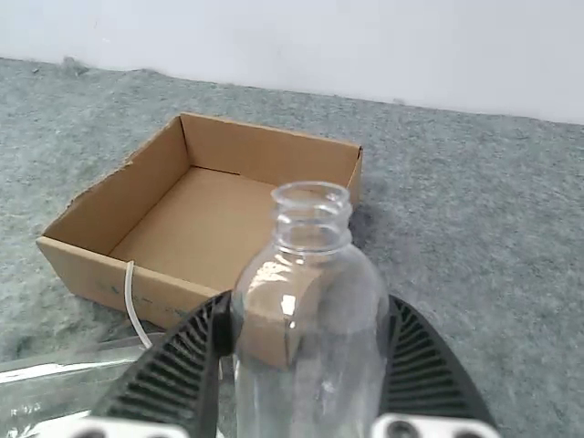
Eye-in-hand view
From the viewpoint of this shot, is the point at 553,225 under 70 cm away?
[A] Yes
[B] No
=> A
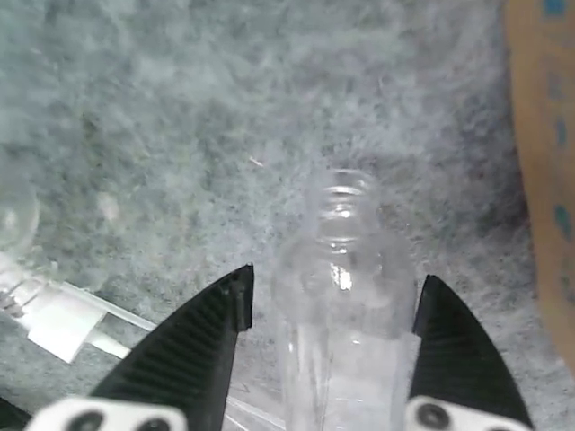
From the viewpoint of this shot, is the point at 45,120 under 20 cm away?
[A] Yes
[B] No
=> A
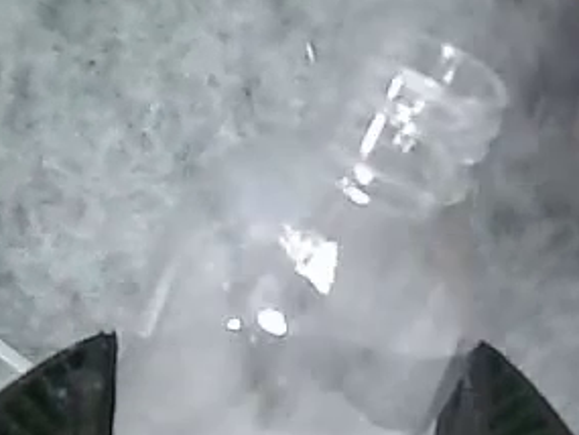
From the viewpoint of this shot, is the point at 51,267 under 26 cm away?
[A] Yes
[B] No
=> A
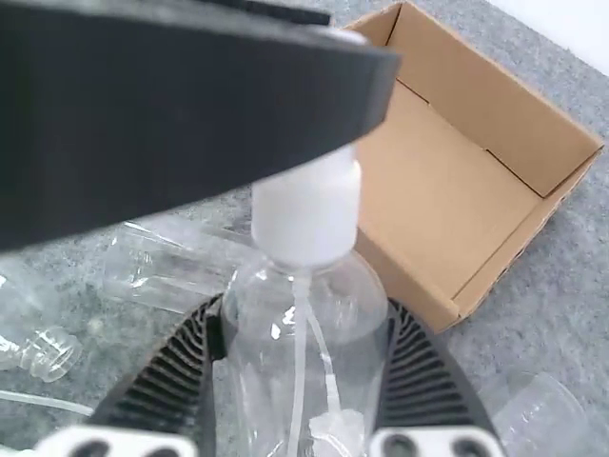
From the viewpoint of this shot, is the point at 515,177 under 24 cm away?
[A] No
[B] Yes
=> A
